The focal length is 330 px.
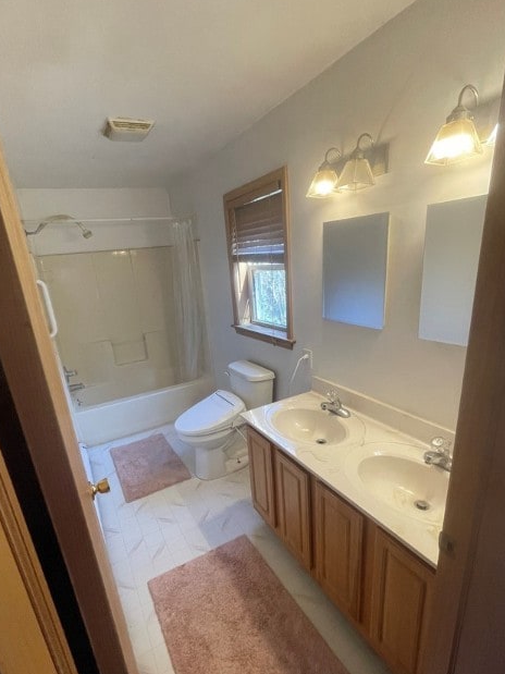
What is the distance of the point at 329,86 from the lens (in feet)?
5.07

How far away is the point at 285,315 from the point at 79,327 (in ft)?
7.13

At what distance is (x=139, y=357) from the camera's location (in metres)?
3.52

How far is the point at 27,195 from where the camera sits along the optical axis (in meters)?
2.79

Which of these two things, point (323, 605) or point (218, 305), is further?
point (218, 305)

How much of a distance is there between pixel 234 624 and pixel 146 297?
291 cm

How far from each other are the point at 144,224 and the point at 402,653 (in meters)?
3.47

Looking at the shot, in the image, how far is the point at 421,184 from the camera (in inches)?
50.4

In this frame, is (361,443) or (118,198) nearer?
(361,443)

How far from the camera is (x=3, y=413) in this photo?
0.48m

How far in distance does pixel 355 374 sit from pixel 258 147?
4.62 feet

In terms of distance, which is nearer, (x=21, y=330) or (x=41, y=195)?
(x=21, y=330)

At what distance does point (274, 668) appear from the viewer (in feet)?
3.89

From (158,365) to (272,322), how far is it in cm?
179

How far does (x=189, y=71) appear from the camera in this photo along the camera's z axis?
1.44 m

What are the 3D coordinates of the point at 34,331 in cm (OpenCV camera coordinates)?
(-31, -1, 45)

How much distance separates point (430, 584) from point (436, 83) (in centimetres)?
155

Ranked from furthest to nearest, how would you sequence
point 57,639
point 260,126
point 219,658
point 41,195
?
point 41,195 > point 260,126 > point 219,658 > point 57,639

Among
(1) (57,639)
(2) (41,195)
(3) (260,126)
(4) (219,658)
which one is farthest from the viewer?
(2) (41,195)

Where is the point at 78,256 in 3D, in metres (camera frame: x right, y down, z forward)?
(-1.64, -0.74, 3.10)

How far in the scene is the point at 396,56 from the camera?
4.23 ft

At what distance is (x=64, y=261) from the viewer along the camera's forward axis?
3.05 m

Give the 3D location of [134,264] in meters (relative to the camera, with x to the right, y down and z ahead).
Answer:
(-1.20, -0.72, 3.36)
